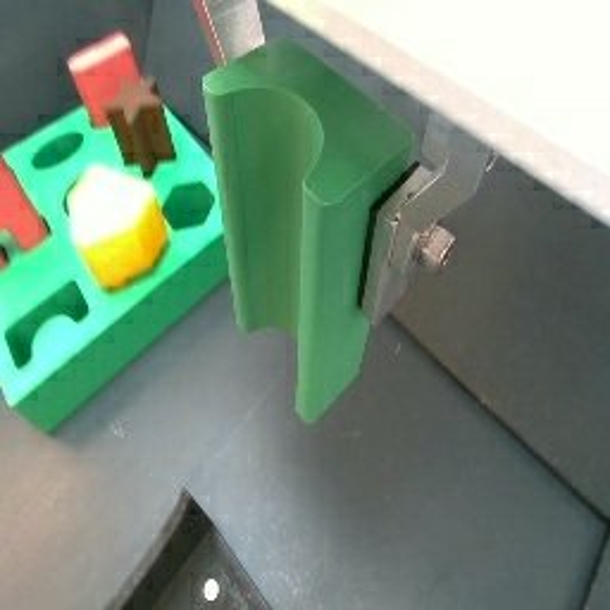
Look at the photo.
Looking at the spot at (565,494) and the spot at (270,268), the one further back is the spot at (565,494).
The camera is separated from the board at pixel (60,322) by 30.3cm.
From the lens, the spot at (179,484) is about 29.7cm away.
